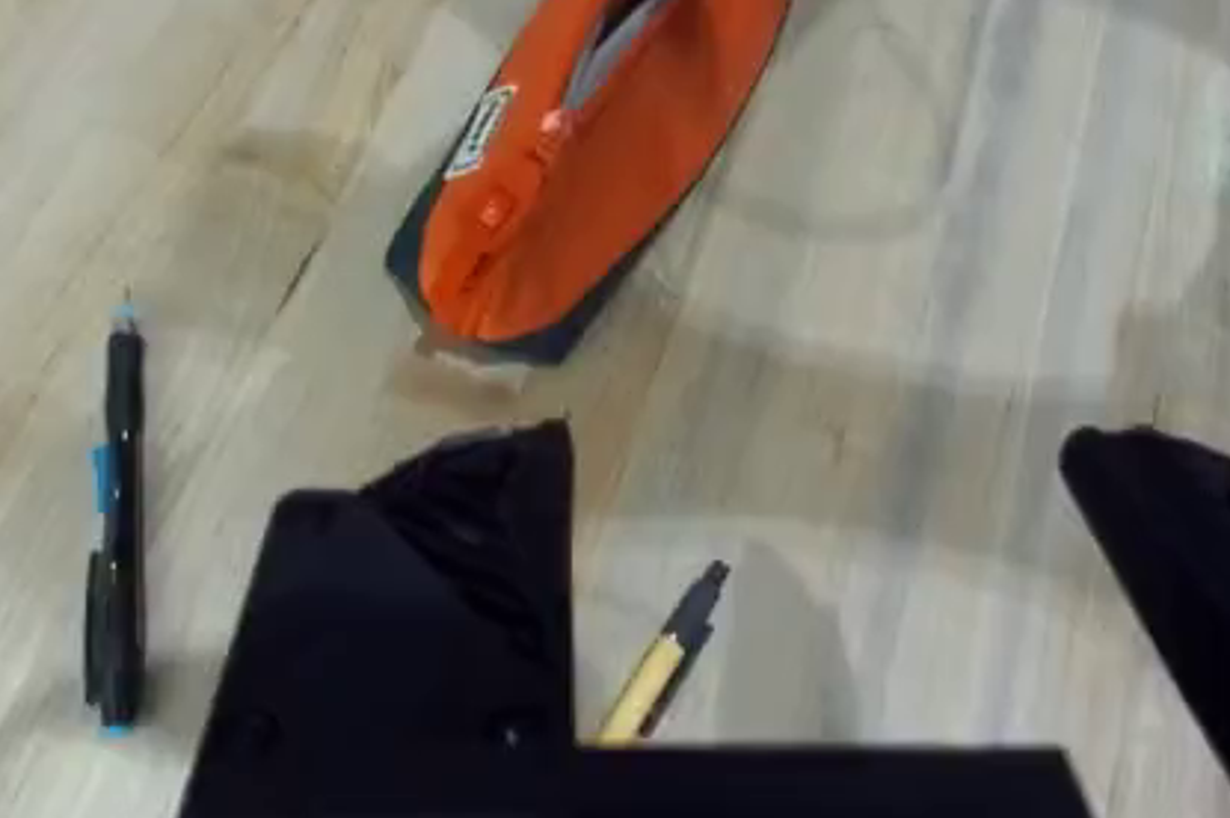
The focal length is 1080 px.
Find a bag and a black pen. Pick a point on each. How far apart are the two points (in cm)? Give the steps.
Bag: pixel (615, 93), depth ~ 34.0 cm
Black pen: pixel (120, 523), depth ~ 34.5 cm
Difference across the image ~ 20.9 cm
Depth difference = 34.5 - 34.0 = 0.5 cm
Straight-line distance = sqrt(difference across the image**2 + depth difference**2) = sqrt(20.9**2 + 0.5**2) = 20.9 cm
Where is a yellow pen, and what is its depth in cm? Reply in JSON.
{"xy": [656, 656], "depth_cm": 36.2}
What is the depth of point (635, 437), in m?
0.40
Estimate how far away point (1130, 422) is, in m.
0.44
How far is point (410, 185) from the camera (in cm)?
41.6
